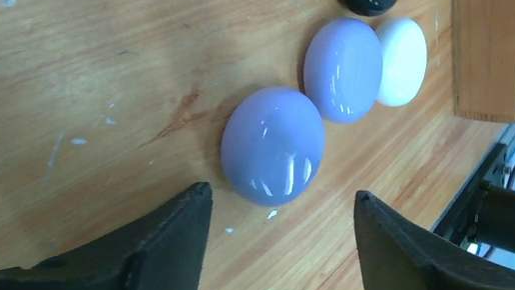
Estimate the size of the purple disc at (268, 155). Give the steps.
Physical span ≈ 4.7 cm
Endpoints: (249, 200), (296, 91)
Span in the image = √((296 − 249)² + (200 − 91)²) = 119 px
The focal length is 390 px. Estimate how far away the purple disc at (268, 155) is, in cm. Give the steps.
Depth = focal length × physical span ÷ span in the image = 390 × 4.7 ÷ 119 = 15.4 cm
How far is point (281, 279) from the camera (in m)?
0.201
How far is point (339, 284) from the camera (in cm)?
24.7
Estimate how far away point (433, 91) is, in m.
0.298
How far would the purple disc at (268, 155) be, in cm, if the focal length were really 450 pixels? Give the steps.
Depth = focal length × physical span ÷ span in the image = 450 × 4.7 ÷ 119 = 17.8 cm
